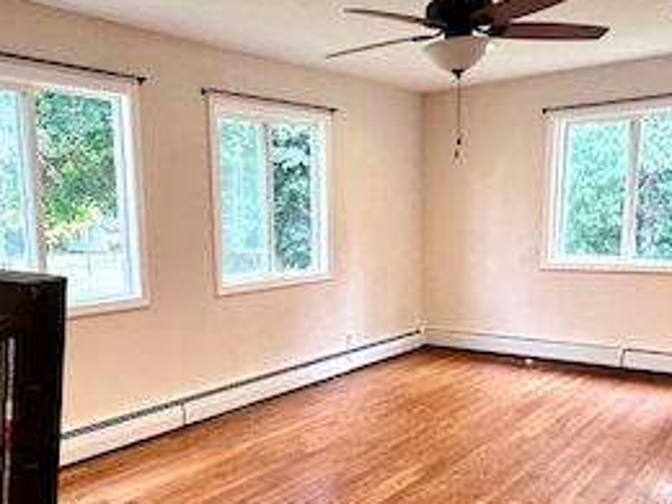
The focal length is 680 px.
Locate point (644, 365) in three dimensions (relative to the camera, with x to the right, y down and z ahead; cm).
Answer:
(247, 97, 562)

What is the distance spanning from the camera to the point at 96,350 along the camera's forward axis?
3.74 m

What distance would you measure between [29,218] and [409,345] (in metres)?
4.01

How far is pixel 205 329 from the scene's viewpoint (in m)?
4.47

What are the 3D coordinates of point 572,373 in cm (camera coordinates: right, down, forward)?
(192, 104, 566)

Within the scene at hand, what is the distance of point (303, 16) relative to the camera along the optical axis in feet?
13.1

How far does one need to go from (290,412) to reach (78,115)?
2.34m

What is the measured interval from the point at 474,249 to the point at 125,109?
3622 millimetres

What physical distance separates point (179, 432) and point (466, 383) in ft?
7.73

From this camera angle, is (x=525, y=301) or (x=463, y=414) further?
(x=525, y=301)

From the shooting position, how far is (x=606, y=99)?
5694 millimetres

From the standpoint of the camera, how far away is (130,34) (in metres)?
4.02

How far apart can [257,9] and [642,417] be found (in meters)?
3.47

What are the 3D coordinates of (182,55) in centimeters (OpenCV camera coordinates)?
(-99, -120, 435)

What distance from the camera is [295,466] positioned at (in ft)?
11.7

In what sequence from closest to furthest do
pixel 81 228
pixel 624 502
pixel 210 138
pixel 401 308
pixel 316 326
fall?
1. pixel 624 502
2. pixel 81 228
3. pixel 210 138
4. pixel 316 326
5. pixel 401 308

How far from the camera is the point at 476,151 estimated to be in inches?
252

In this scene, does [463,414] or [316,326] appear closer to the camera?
[463,414]

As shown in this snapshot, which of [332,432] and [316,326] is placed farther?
[316,326]

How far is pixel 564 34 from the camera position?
3.26m

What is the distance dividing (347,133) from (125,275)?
8.23 ft

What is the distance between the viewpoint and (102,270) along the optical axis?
390 cm

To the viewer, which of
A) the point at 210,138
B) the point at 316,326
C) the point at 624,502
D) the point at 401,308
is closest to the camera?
the point at 624,502
